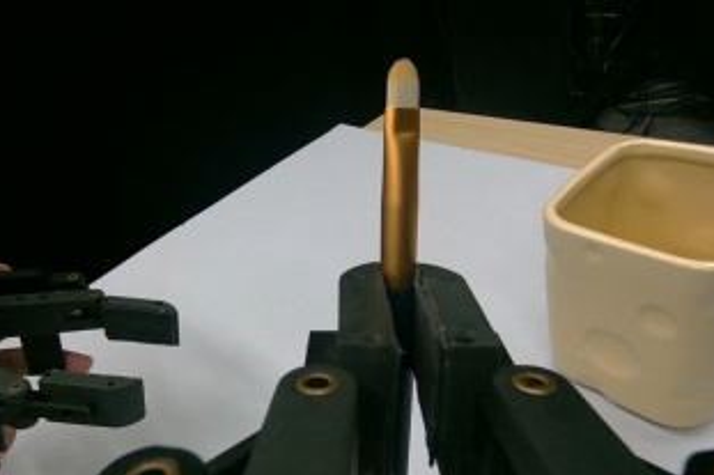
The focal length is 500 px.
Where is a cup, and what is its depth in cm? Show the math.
Location: (676, 216)
Edge pixels: (611, 400), (696, 146)
Span in pixels = √((696 − 611)² + (400 − 146)²) = 268 px
Physical span ≈ 12.7 cm
Distance from the camera = focal length × physical span / span in pixels = 500 × 12.7 / 268 = 23.7 cm
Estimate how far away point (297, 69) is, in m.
1.449
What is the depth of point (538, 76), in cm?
148.6
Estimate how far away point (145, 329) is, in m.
0.257
